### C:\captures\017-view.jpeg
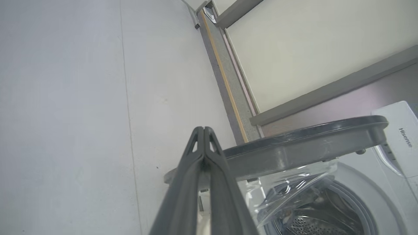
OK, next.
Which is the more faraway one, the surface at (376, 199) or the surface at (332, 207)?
The surface at (332, 207) is the more distant one.
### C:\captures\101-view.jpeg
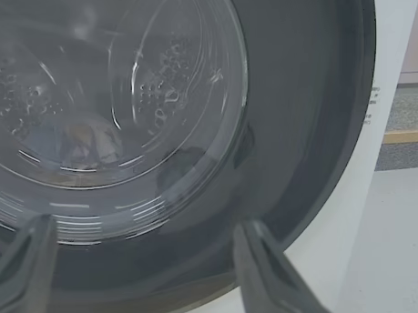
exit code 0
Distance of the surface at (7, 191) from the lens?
The depth is 41.2cm.
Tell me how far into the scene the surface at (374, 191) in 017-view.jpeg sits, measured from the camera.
The depth is 41.4cm.
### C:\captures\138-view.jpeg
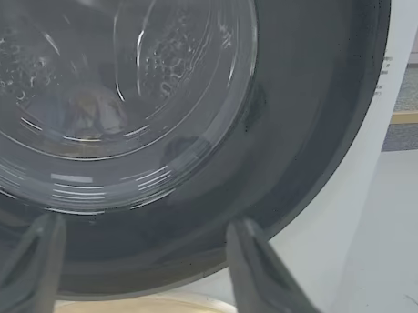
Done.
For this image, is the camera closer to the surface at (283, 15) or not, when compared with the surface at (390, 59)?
yes
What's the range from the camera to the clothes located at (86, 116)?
Around 41.5cm.
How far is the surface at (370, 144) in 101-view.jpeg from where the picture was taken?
Estimated at 45.8cm.
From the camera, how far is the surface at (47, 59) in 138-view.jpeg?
Close to 38.1cm.
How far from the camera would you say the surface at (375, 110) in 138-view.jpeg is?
Estimated at 44.6cm.
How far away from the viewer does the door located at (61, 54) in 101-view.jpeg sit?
37.6cm from the camera.
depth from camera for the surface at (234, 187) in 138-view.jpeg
It's about 42.6cm away.
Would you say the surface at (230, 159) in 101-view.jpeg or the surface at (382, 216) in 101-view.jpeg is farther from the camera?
The surface at (382, 216) in 101-view.jpeg, I'd say.
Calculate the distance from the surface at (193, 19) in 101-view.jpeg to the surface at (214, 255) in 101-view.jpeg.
Estimated: 22.1cm.
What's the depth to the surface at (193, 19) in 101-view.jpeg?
36.4cm from the camera.
